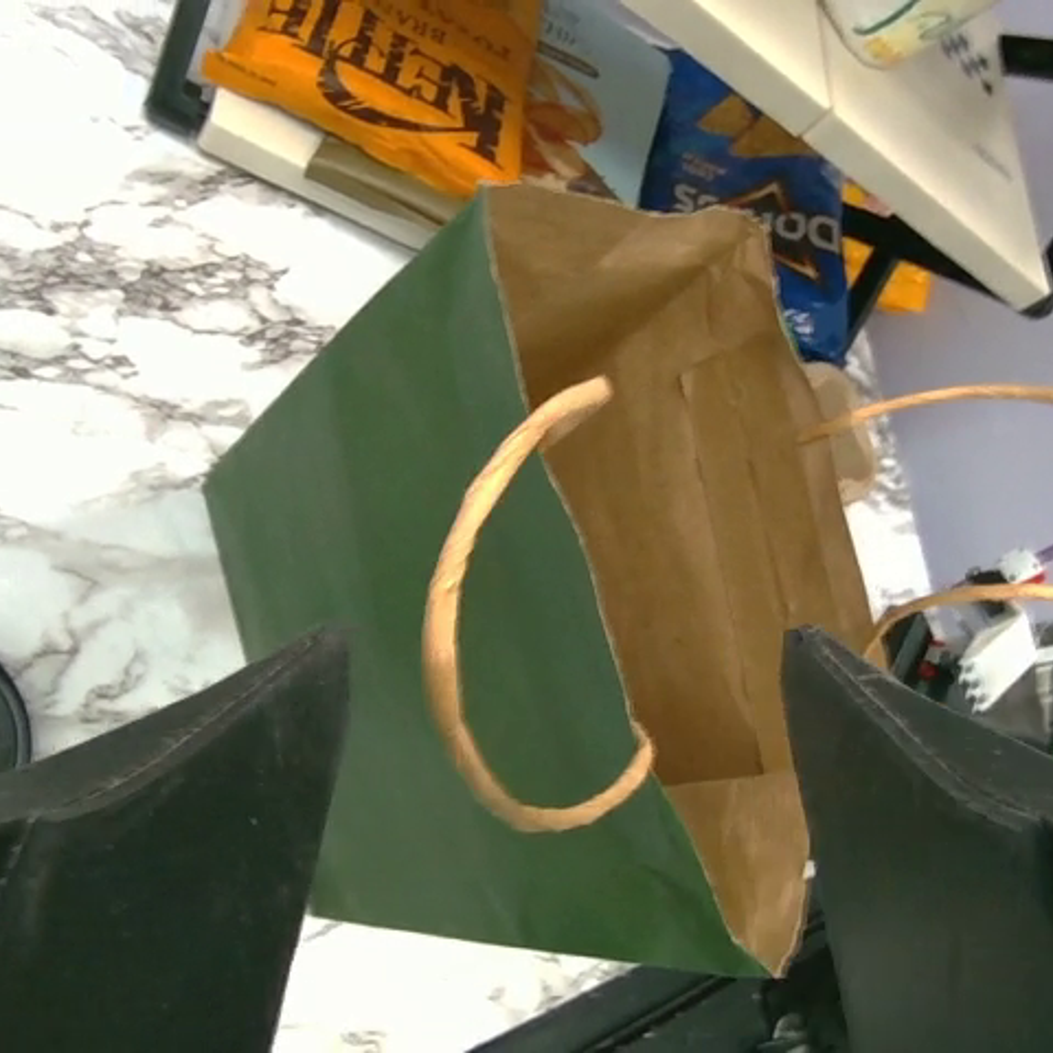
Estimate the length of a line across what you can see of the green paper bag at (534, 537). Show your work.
True size ≈ 20.2 cm
Endpoints: (455, 220), (640, 962)
Size in the image = sqrt((640 - 455)^2 + (962 - 220)^2) = 765 px
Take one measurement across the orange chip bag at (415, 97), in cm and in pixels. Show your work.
True size ≈ 15.5 cm
Endpoints: (251, 97), (523, 97)
Size in the image = 523 - 251 = 272 px
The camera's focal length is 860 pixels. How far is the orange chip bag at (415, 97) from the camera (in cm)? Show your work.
Distance = focal length * true size / size in the image = 860 * 15.5 / 272 = 49.0 cm
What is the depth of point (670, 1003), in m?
0.513
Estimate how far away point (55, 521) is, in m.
0.368
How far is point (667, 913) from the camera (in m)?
0.220
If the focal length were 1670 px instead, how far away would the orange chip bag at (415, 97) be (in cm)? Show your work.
Distance = focal length * true size / size in the image = 1670 * 15.5 / 272 = 95.2 cm
